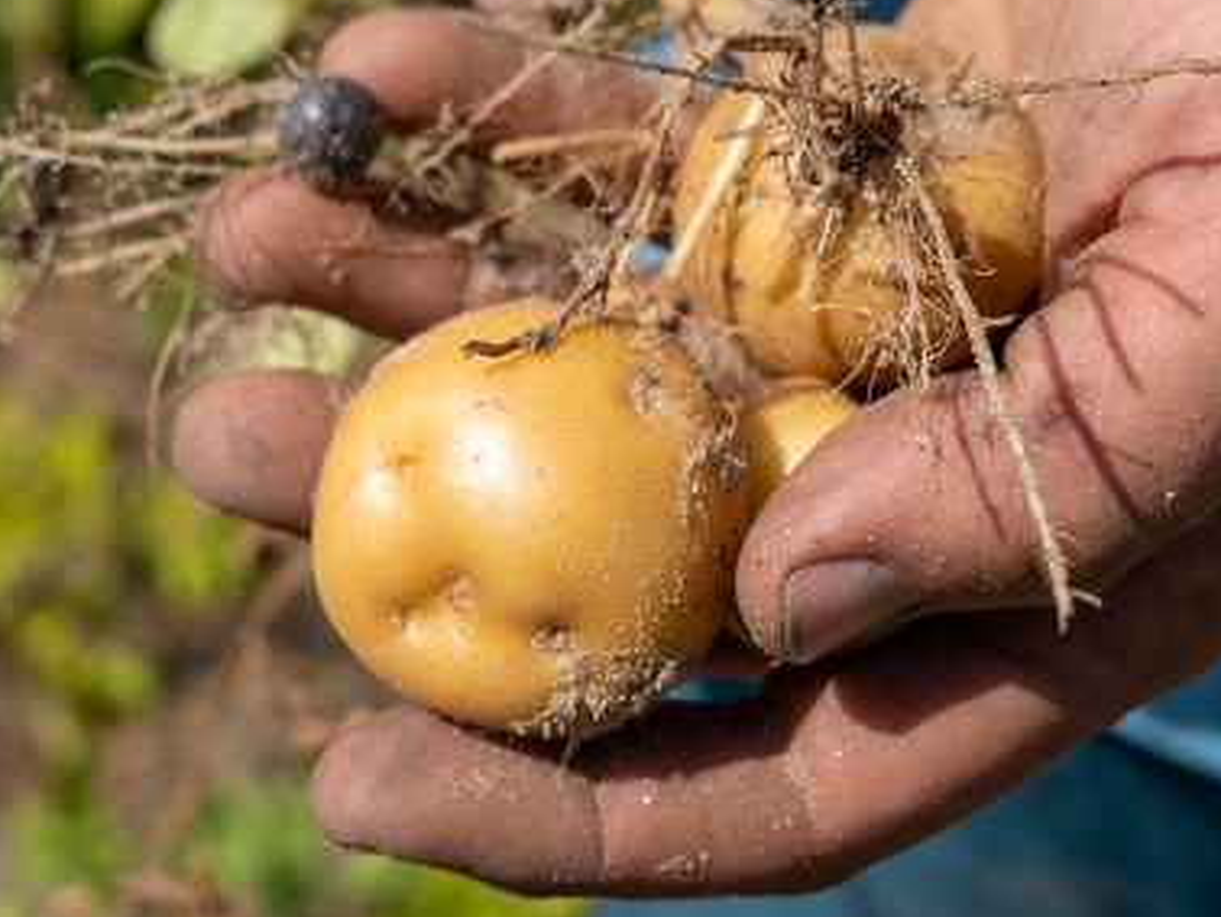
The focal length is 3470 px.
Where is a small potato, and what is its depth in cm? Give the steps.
Position in the image: (532, 523)
Endpoints: (322, 601), (733, 445)
Span in the image = sqrt((733 - 322)^2 + (601 - 445)^2) = 440 px
Actual span: about 5.1 cm
Depth = focal length * actual span / span in the image = 3470 * 5.1 / 440 = 40.2 cm
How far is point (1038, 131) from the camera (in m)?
0.430
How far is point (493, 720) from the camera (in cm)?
39.9
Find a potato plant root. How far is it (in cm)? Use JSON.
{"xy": [620, 225], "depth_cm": 41.7}
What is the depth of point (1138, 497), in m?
0.368
